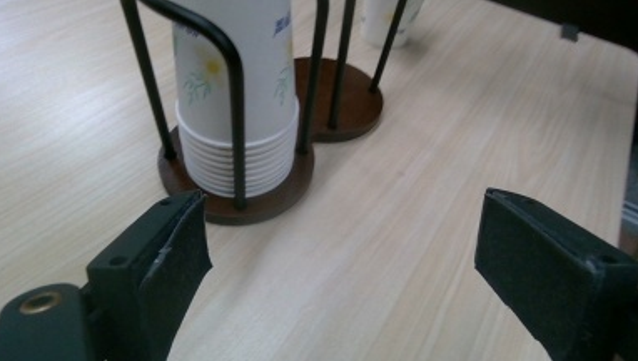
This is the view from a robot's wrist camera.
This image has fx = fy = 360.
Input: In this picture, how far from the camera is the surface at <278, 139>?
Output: Maybe 8.1in.
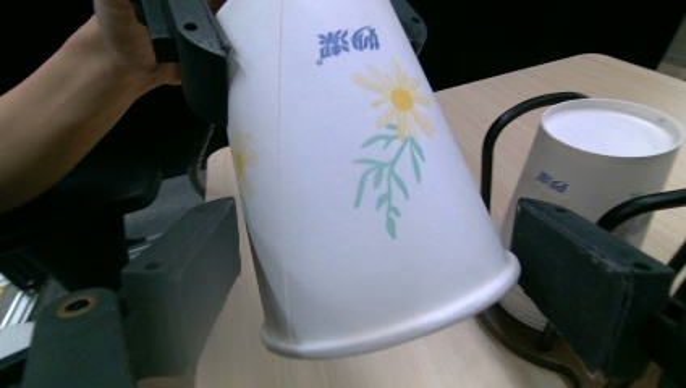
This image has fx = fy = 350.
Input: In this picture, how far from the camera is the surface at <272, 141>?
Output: Maybe 3.6in.
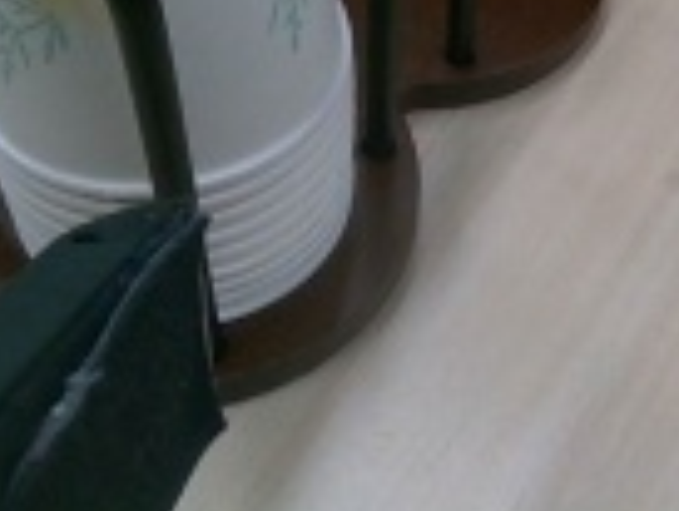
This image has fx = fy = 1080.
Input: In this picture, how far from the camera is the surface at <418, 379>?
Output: Maybe 9.2in.
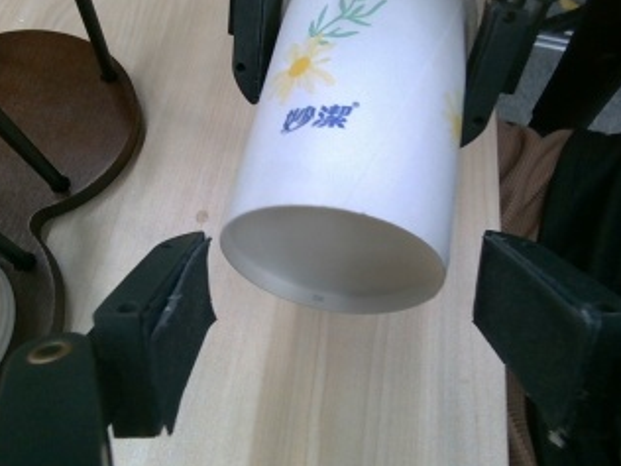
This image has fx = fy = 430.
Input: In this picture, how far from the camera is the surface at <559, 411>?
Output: Maybe 2.9in.
